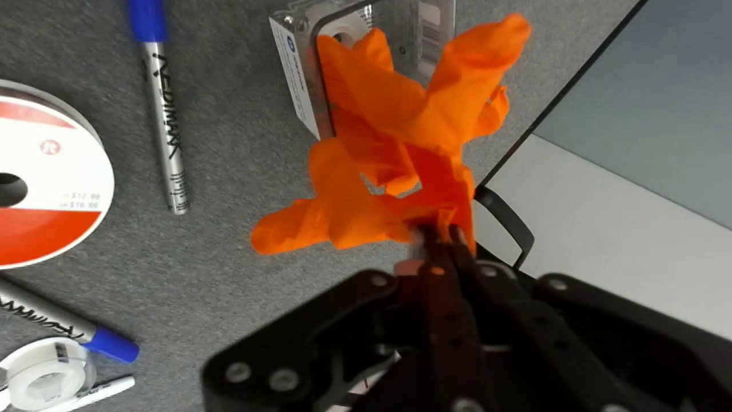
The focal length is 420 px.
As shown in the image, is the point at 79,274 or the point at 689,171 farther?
the point at 689,171

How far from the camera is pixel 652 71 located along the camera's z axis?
1632 millimetres

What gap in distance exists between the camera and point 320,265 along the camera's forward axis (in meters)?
0.452

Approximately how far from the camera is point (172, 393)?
41.5 centimetres

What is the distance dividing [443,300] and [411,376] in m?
0.023

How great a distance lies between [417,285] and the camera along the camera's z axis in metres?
0.126

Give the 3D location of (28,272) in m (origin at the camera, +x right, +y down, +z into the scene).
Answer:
(-0.218, 0.042, 0.271)

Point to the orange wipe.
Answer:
(394,103)

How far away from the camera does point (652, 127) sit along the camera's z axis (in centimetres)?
163.8

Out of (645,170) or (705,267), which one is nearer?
(705,267)

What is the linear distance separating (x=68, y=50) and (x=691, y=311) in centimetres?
182.8

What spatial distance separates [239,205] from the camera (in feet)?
1.128

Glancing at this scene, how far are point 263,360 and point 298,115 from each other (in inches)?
10.14

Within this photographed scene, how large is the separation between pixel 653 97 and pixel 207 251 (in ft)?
6.062

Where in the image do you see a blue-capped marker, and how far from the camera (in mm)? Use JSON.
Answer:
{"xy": [166, 120], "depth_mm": 259}

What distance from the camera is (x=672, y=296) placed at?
1.494 metres

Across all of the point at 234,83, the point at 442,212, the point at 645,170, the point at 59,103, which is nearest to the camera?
the point at 442,212

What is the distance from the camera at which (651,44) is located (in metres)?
1.634

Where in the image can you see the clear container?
(297,80)

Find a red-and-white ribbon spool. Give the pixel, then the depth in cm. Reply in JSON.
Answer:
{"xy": [54, 237], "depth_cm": 24.3}

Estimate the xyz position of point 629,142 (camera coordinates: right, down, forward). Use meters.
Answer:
(1.066, -0.266, 1.704)

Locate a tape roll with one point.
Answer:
(347, 26)
